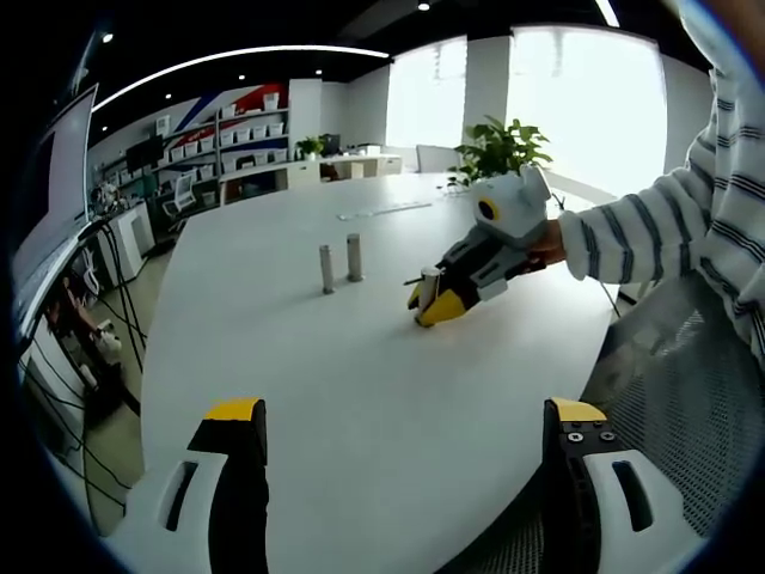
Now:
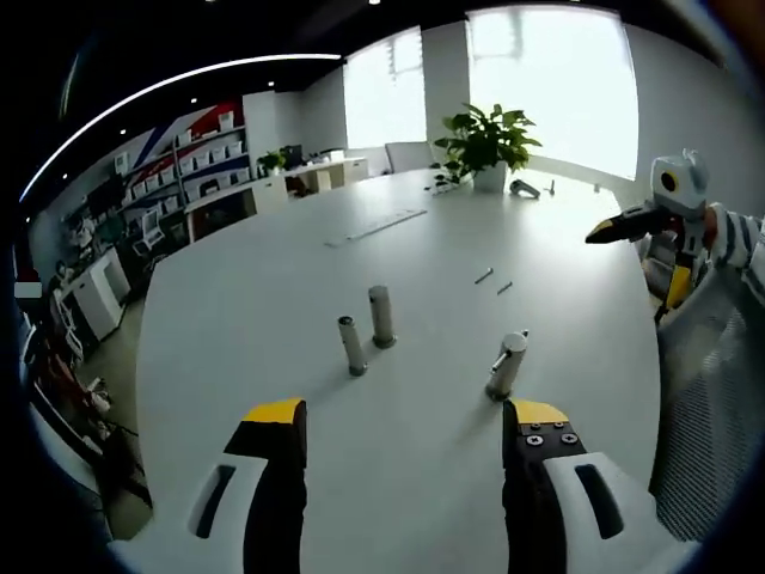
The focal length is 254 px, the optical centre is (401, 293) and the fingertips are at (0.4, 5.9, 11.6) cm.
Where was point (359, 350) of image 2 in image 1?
[331, 274]
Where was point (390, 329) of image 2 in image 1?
[359, 269]
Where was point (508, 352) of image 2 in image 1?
[423, 276]
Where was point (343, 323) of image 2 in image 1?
[322, 250]
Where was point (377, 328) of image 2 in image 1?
[349, 265]
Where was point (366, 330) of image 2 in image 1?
[342, 267]
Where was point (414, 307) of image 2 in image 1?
[389, 268]
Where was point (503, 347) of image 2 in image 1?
[421, 273]
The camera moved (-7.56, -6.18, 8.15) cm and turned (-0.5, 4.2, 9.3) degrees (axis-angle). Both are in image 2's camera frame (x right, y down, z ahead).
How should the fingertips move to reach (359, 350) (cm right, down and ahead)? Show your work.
Same point in image 1: (331, 274)
Lens distortion: small
Without the rotation = (331, 274) rotated by (0.5, -4.2, -9.3) degrees = (308, 285)
Parallax in y = 285 - 350 = -65 px
Pixels from centre = 285 - 293 = -8 px
Depth = (focal length * move down - pixels from centre * move ahead) / parallax = (254 * (-6.18) - (-8) * 8.15) / (-65) = (-1569.72 - (-65.2)) / (-65) = -1504.52 / (-65) = 23.1 cm
Right of the camera = (x - centre x) * depth / focal length = (359 - 401) * 23.1 / 254 = -3.8 cm
Down from the camera = (y - centre y) * depth / focal length = (350 - 293) * 23.1 / 254 = 5.2 cm
From the fingertips = (right, down, depth) - fingertips = (-3.8, 5.2, 23.1) - (0.4, 5.9, 11.6) = (-4.2, -0.7, 11.5) cm
Between the fingers? no
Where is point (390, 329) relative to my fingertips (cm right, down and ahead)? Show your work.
Same point in image 1: (359, 269)
Lens distortion: small
Without the rotation = (359, 269) rotated by (0.5, -4.2, -9.3) degrees = (336, 275)
Parallax in x = 336 - 390 = -54 px
Pixels from centre = 336 - 401 = -65 px
Depth = (focal length * move right - pixels from centre * move ahead) / parallax = (254 * (-7.56) - (-65) * 8.15) / (-54) = (-1920.24 - (-529.75)) / (-54) = -1390.49 / (-54) = 25.7 cm
Right of the camera = (x - centre x) * depth / focal length = (390 - 401) * 25.7 / 254 = -1.1 cm
Down from the camera = (y - centre y) * depth / focal length = (329 - 293) * 25.7 / 254 = 3.6 cm
From the fingertips = (right, down, depth) - fingertips = (-1.1, 3.6, 25.7) - (0.4, 5.9, 11.6) = (-1.5, -2.3, 14.1) cm
Between the fingers? no
